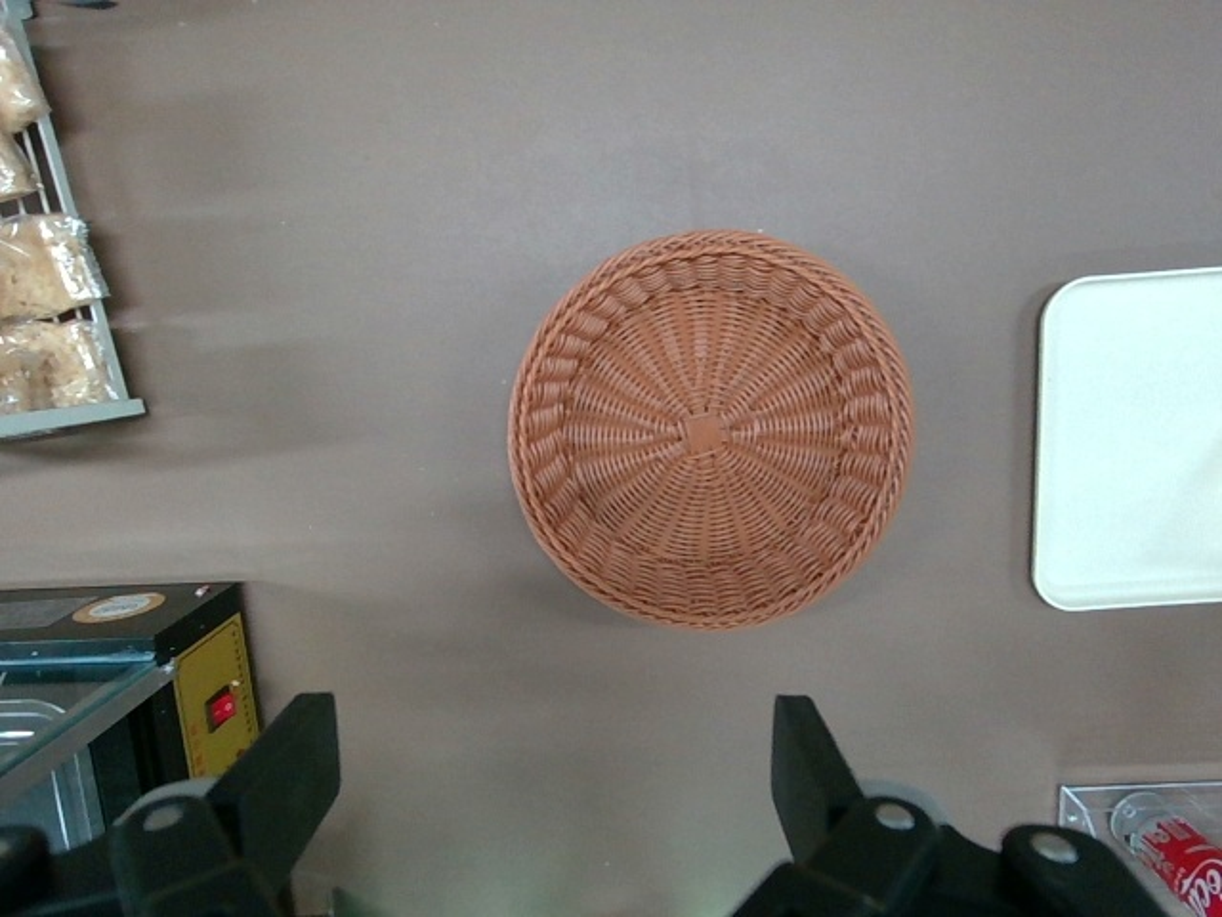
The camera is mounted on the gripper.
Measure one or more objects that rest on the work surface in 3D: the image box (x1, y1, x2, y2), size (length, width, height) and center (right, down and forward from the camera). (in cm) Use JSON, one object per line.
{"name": "round wicker basket", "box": [510, 231, 913, 629], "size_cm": [28.4, 28.2, 6.0], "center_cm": [7.1, -1.7, 56.2]}

